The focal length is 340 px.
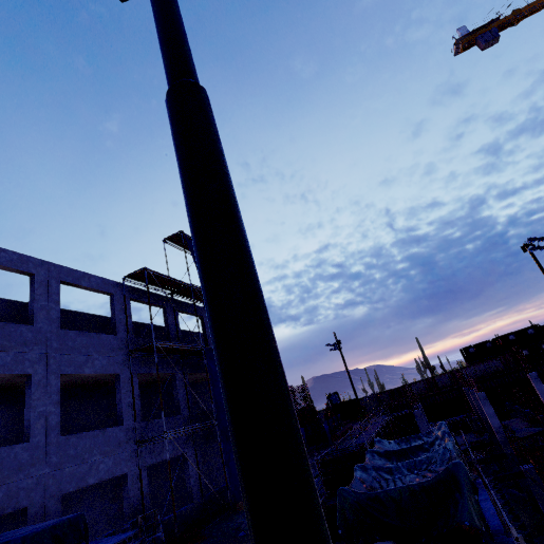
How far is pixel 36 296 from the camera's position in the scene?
13510 millimetres

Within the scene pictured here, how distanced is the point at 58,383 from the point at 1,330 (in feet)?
9.27

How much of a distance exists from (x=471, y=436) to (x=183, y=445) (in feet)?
95.7

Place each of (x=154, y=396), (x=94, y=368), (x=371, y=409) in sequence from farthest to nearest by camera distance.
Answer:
(x=371, y=409) > (x=154, y=396) > (x=94, y=368)

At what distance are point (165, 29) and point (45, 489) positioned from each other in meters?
14.1

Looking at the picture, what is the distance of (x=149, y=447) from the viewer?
15.9 metres

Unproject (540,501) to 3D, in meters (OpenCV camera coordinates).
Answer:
(15.46, 13.13, 20.17)

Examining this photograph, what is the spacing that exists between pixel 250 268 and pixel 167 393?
24.8 meters

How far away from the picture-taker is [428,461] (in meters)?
7.76

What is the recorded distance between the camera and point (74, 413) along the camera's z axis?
17.5 metres

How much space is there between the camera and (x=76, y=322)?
64.0ft

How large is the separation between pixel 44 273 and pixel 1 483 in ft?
24.4

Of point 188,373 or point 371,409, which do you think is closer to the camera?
point 188,373

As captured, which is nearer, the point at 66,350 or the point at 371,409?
the point at 66,350

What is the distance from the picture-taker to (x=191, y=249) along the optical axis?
22442mm

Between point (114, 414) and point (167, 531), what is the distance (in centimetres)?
702

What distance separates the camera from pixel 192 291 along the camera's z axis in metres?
22.3

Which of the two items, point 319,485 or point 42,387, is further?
point 319,485

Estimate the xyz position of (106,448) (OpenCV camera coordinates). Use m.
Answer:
(-6.61, 6.97, 13.90)

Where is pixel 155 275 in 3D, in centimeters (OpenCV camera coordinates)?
(-647, 11, 1886)

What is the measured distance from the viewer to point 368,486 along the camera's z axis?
7514 mm

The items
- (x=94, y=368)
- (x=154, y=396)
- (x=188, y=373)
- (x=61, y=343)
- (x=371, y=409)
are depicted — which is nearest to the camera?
(x=61, y=343)

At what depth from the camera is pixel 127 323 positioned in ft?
56.3
